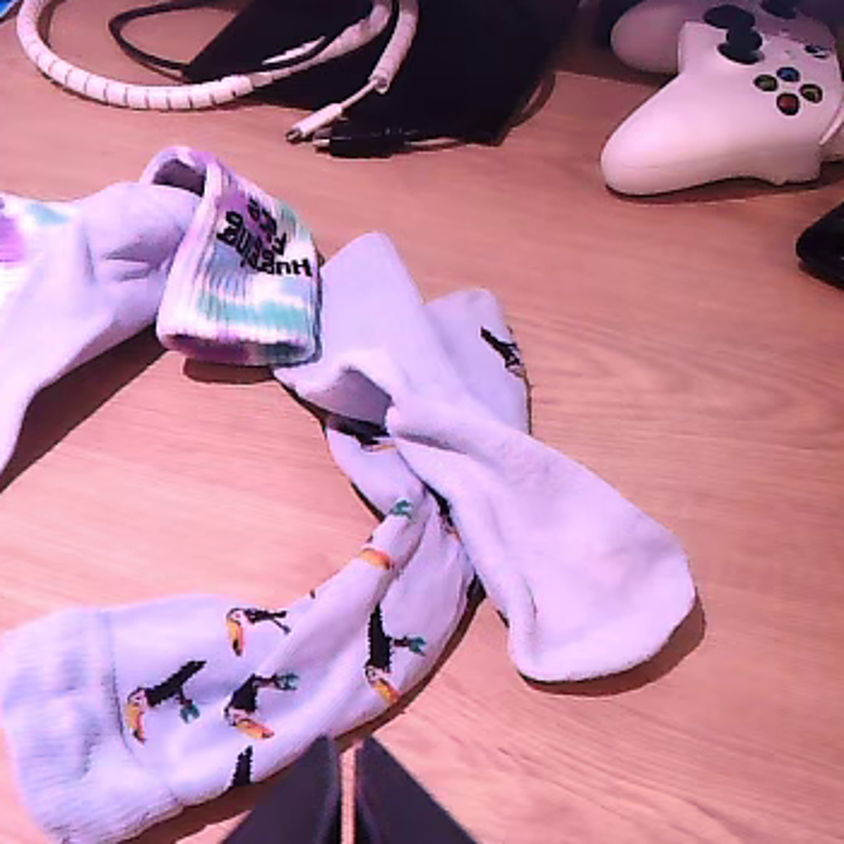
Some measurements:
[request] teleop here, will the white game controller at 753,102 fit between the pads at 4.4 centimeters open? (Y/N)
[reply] N
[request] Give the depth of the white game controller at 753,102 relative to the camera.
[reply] 0.487 meters
